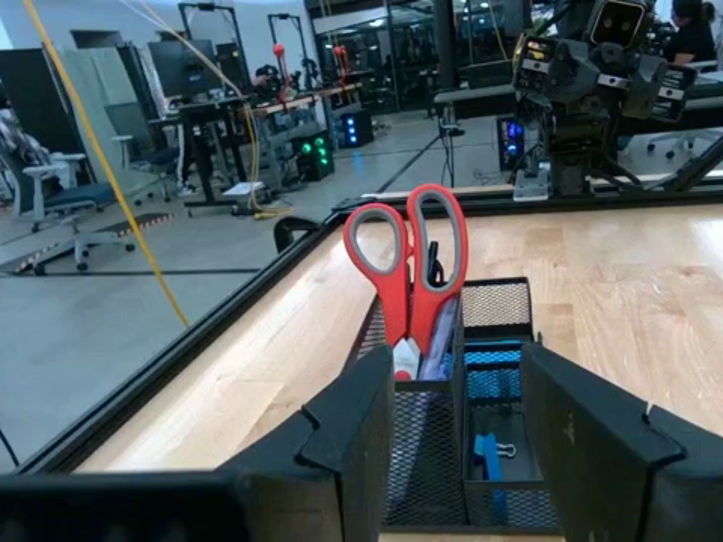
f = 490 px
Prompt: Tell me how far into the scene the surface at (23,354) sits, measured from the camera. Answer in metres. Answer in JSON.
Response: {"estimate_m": 2.58}

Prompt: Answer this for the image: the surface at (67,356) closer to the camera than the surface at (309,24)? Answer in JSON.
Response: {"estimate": true}

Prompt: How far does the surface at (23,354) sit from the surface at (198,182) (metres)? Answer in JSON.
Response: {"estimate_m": 3.04}

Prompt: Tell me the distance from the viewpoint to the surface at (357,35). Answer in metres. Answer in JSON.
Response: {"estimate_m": 5.18}

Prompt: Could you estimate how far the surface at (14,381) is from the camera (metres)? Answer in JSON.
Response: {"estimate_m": 2.32}

